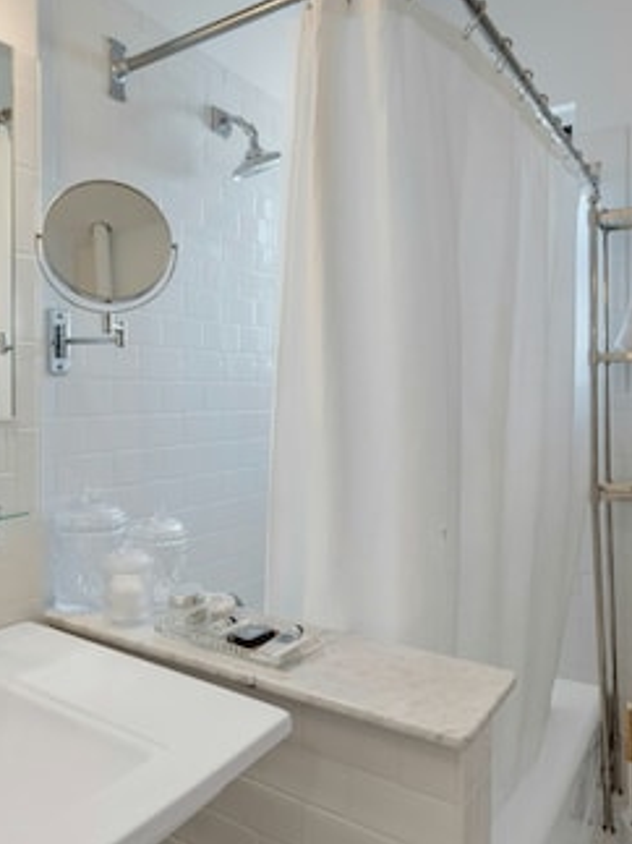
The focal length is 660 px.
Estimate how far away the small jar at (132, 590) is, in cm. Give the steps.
Edge pixels: (130, 545), (126, 625)
Physical size ≈ 14.5 cm
Size in the image = √((130 − 126)² + (625 − 545)²) = 80 px
Distance from the camera = focal length × physical size / size in the image = 660 × 14.5 / 80 = 119.6 cm
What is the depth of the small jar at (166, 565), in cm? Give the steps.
Edge pixels: (138, 519), (168, 602)
Physical size ≈ 18.6 cm
Size in the image = √((168 − 138)² + (602 − 519)²) = 88 px
Distance from the camera = focal length × physical size / size in the image = 660 × 18.6 / 88 = 139.5 cm
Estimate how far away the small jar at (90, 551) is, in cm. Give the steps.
Edge pixels: (97, 495), (68, 611)
Physical size ≈ 24.6 cm
Size in the image = √((97 − 68)² + (611 − 495)²) = 120 px
Distance from the camera = focal length × physical size / size in the image = 660 × 24.6 / 120 = 135.3 cm
